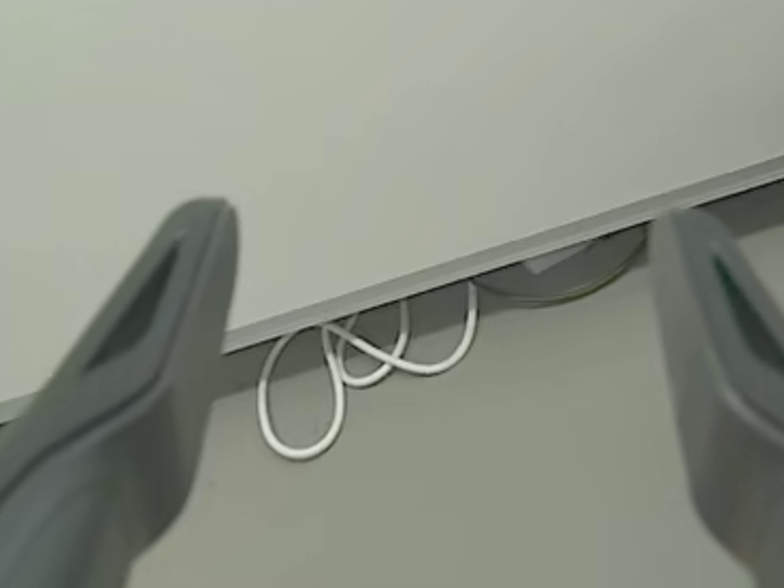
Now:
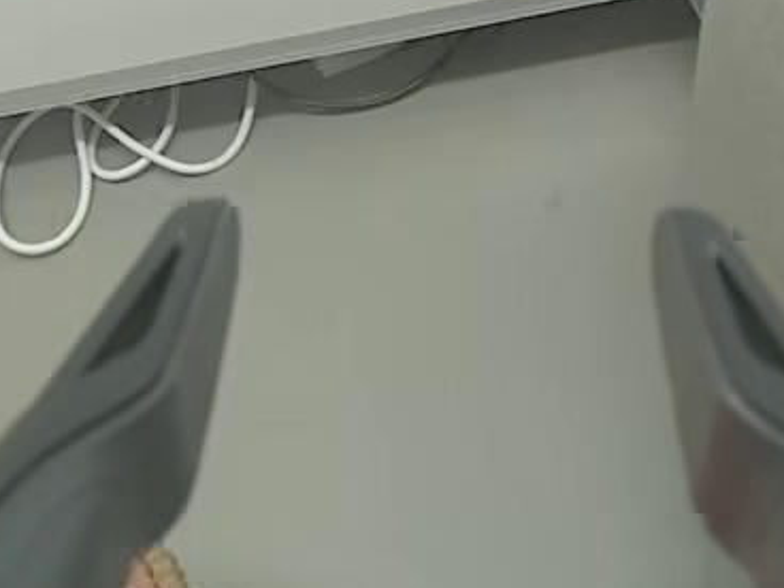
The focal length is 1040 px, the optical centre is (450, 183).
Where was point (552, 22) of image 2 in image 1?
[732, 200]
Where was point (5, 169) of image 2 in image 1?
[268, 385]
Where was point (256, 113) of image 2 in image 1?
[479, 313]
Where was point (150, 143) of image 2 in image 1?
[389, 350]
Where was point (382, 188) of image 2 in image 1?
[599, 369]
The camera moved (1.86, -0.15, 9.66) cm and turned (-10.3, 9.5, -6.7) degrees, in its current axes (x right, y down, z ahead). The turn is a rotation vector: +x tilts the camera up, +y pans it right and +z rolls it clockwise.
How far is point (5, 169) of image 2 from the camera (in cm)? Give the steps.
Match in image 1: (268, 385)
Lens distortion: small
With the camera's turn undone = (268, 385) rotated by (10.3, -9.5, 6.7) degrees = (76, 167)
Disparity in x = 76 - 5 = 71 px
Pixels from centre = 76 - 450 = -374 px
Depth = (focal length · move right - pixels from centre · move ahead) / disparity = (1040 · 1.86 - (-374) · 9.66) / 71 = (1934.4 - (-3612.84)) / 71 = 5547.24 / 71 = 78.1 cm
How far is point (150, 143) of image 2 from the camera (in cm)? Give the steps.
Match in image 1: (389, 350)
Lens distortion: small
With the camera's turn undone = (389, 350) rotated by (10.3, -9.5, 6.7) degrees = (206, 145)
Disparity in x = 206 - 150 = 56 px
Pixels from centre = 206 - 450 = -244 px
Depth = (focal length · move right - pixels from centre · move ahead) / disparity = (1040 · 1.86 - (-244) · 9.66) / 56 = (1934.4 - (-2357.04)) / 56 = 4291.44 / 56 = 76.6 cm
